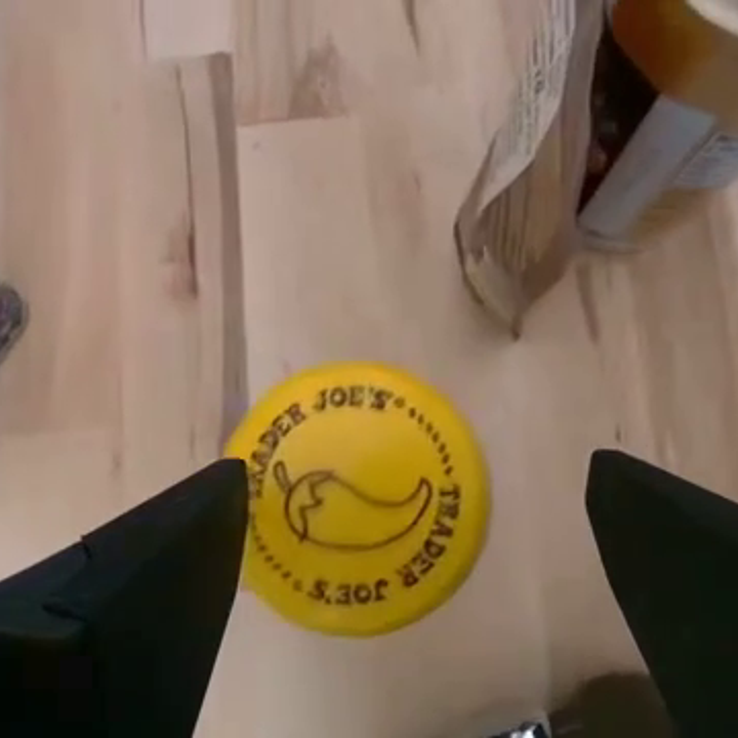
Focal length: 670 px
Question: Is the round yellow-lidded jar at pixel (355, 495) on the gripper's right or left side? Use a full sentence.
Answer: Aligning the TCP with the round yellow-lidded jar at pixel (355, 495) requires a shift to the left.

